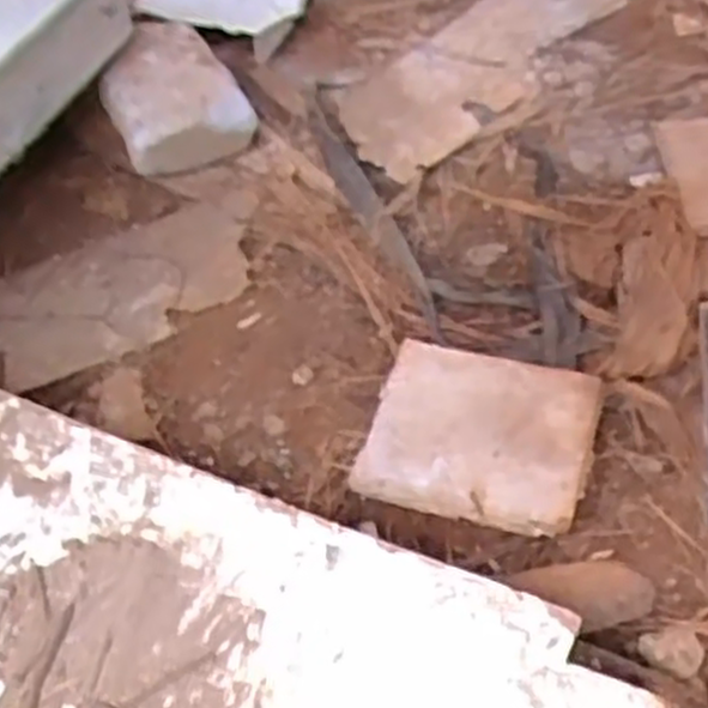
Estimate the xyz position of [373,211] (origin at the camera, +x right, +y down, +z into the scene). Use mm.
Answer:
(11, -84, 566)

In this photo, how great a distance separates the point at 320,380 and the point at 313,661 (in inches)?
7.08

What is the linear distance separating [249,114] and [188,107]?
43 millimetres

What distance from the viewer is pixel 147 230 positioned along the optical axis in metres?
0.57

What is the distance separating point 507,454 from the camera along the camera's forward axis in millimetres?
463

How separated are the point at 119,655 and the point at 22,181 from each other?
337 millimetres

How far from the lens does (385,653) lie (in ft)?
1.20

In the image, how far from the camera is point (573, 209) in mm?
570

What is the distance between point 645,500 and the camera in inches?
17.97

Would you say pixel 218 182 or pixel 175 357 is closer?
pixel 175 357

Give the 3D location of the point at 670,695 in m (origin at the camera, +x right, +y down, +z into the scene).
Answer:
(0.122, 0.132, 0.368)

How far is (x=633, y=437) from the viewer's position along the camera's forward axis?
0.48 meters

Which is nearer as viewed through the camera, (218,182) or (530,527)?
(530,527)

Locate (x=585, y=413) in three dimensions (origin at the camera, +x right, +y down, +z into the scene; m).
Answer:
(0.113, 0.029, 0.471)

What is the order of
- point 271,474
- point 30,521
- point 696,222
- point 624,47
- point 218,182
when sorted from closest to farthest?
1. point 30,521
2. point 271,474
3. point 696,222
4. point 218,182
5. point 624,47

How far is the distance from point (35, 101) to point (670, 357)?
0.37 metres

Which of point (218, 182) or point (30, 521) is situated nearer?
point (30, 521)

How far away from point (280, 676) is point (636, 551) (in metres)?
0.18

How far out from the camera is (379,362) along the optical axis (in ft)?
1.70

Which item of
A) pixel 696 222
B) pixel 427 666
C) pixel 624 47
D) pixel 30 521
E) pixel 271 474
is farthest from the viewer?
pixel 624 47

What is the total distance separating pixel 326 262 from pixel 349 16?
0.751 feet

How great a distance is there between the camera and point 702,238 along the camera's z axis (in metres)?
0.54

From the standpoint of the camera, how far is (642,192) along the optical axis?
56.2 centimetres
